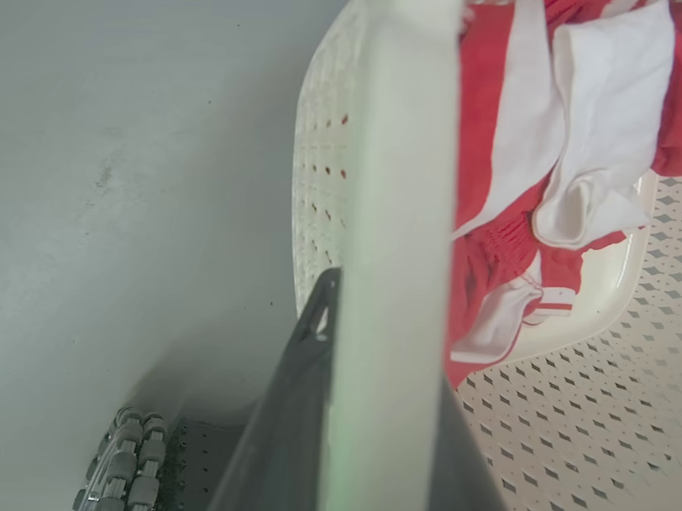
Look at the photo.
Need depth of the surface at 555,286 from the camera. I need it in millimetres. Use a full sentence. Measured from the camera, the surface at 555,286 is 249mm away.
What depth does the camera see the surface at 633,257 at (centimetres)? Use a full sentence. The distance from the camera to the surface at 633,257 is 29.5cm.
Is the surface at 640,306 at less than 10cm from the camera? no
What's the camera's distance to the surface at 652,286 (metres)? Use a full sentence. The estimated depth of the surface at 652,286 from the camera is 0.287m.
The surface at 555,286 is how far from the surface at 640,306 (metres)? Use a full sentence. The surface at 640,306 and the surface at 555,286 sit about 0.100m from each other.
